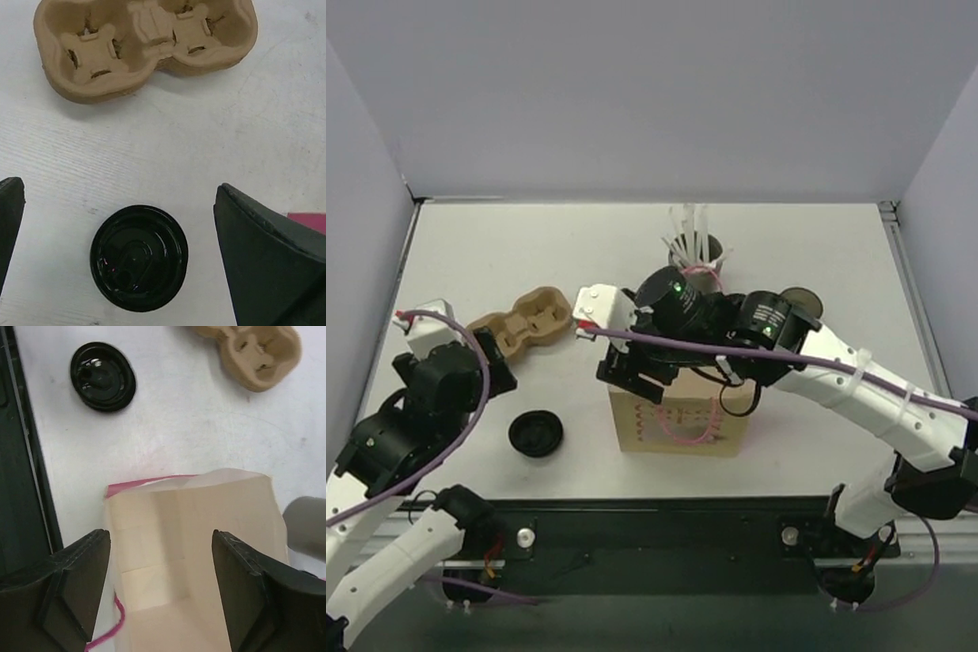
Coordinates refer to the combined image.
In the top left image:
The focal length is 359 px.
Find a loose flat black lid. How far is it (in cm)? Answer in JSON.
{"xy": [139, 258], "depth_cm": 33.5}
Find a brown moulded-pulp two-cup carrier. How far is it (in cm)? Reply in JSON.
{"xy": [144, 27], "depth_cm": 33.6}
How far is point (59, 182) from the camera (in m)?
0.36
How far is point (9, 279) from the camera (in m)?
0.34
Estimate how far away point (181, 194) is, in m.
0.38
